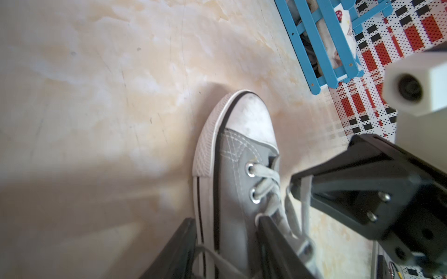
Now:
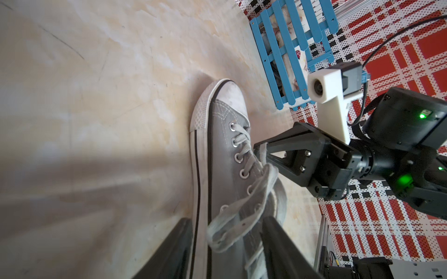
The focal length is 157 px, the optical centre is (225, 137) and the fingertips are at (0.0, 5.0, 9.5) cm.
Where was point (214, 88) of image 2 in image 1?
[223, 109]
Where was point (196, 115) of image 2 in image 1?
[199, 155]
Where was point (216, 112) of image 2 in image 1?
[225, 151]
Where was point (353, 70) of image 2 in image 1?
out of view
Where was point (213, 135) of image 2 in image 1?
[221, 189]
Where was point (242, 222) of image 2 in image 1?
out of view
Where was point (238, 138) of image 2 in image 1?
[259, 187]
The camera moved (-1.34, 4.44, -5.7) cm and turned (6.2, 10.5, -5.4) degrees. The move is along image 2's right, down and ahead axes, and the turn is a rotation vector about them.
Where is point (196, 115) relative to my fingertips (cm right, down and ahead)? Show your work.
Match in image 1: (199, 155)
Lens distortion: small
With the camera's turn undone = (199, 155) rotated by (-6.2, -10.5, 5.4) degrees = (165, 170)
Parallax in y = 170 − 115 = 55 px
Pixels from centre = 170 − 137 = 33 px
Depth = (focal length × move down − pixels from centre × move ahead) / parallax = (157 × 4.44 − 33 × (-5.7)) / 55 = (697.08 − (-188.1)) / 55 = 885.18 / 55 = 16.1 cm
Right of the camera ≈ -3.0 cm
Down from the camera ≈ -2.1 cm
Offset = (right, down, depth) − fingertips = (-3.0, -2.1, 16.1) − (0.0, 5.0, 9.5) = (-3.0, -7.1, 6.6) cm
Between the fingers? no
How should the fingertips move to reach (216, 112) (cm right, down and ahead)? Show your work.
Match in image 1: (225, 151)
Lens distortion: small
With the camera's turn undone = (225, 151) rotated by (-6.2, -10.5, 5.4) degrees = (193, 167)
Parallax in y = 167 − 112 = 55 px
Pixels from centre = 167 − 137 = 30 px
Depth = (focal length × move down − pixels from centre × move ahead) / parallax = (157 × 4.44 − 30 × (-5.7)) / 55 = (697.08 − (-171)) / 55 = 868.08 / 55 = 15.8 cm
Right of the camera = (x − centre x) × depth / focal length = (216 − 225) × 15.8 / 157 = -0.9 cm
Down from the camera = (y − centre y) × depth / focal length = (112 − 137) × 15.8 / 157 = -2.5 cm
Offset = (right, down, depth) − fingertips = (-0.9, -2.5, 15.8) − (0.0, 5.0, 9.5) = (-0.9, -7.5, 6.3) cm
Between the fingers? no
